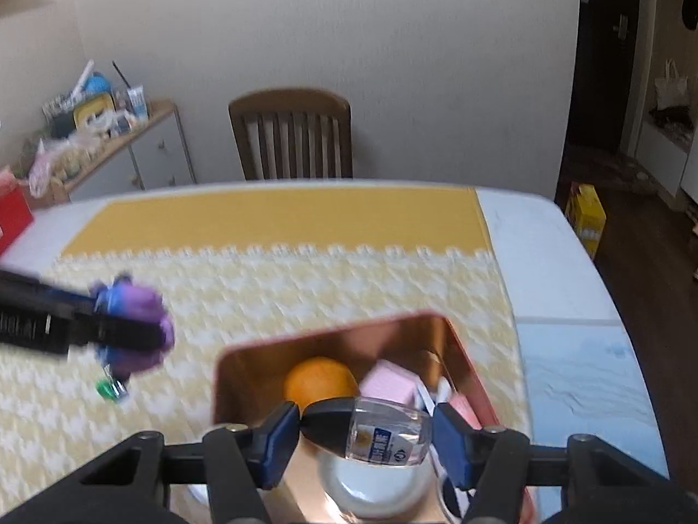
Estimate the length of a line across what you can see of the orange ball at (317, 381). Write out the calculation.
Actual span ~ 5.0 cm
Edge pixels: (283, 391), (350, 372)
Apparent span = sqrt((350 - 283)**2 + (391 - 372)**2) = 70 px
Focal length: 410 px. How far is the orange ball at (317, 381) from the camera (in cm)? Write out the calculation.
Depth = focal length * actual span / apparent span = 410 * 5.0 / 70 = 29.3 cm
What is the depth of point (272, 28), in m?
0.968
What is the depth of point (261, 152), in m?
1.236
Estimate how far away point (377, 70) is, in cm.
105.1
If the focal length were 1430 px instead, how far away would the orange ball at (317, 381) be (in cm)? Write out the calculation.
Depth = focal length * actual span / apparent span = 1430 * 5.0 / 70 = 102.1 cm
